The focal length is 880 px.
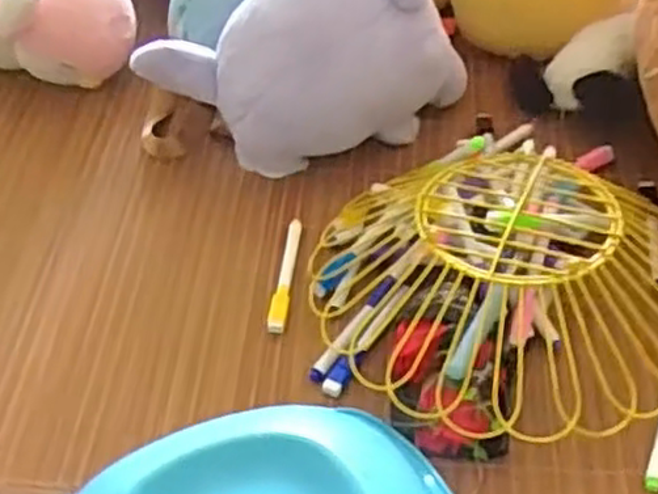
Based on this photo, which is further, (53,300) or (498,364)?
(53,300)

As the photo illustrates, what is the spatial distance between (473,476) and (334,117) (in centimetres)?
31.3

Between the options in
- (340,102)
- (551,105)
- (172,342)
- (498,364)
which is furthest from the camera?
(551,105)

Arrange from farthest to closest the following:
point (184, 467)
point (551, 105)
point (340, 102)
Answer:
1. point (551, 105)
2. point (340, 102)
3. point (184, 467)

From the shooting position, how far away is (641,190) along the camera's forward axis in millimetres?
739

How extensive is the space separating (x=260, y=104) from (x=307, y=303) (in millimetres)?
167

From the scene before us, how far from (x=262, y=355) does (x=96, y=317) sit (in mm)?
138

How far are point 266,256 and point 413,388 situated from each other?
0.182 m

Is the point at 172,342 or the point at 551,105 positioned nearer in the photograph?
the point at 172,342

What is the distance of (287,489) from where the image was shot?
450 millimetres

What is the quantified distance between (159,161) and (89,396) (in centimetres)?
25.3

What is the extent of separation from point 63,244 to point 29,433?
183mm

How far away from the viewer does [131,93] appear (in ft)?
2.821

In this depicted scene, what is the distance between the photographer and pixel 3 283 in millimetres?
698

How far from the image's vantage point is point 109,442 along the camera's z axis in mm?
586

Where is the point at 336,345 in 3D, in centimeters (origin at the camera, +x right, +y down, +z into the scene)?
(0.5, 6.9, 61.8)

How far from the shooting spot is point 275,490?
450 mm

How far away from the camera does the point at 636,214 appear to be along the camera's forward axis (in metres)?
0.709

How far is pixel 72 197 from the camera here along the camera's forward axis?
30.21 inches

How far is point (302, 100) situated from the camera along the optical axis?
0.704 meters

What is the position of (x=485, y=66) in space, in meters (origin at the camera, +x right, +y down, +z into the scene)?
(0.150, -0.173, 0.862)

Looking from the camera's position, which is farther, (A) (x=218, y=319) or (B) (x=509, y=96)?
(B) (x=509, y=96)

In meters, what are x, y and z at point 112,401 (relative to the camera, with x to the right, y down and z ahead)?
(-0.153, 0.109, 0.608)
